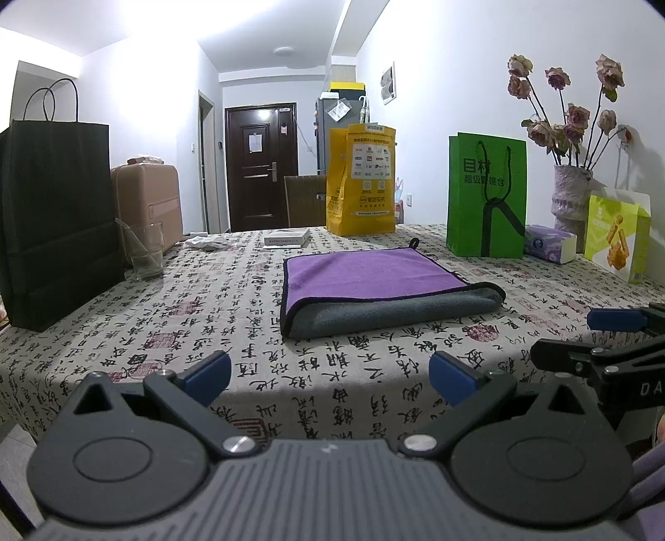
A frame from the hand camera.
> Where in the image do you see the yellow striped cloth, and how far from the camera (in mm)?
This image doesn't seem to have a yellow striped cloth in it.
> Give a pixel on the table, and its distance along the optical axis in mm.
<187, 316>, 383 mm
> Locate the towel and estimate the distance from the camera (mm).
<382, 287>, 463 mm
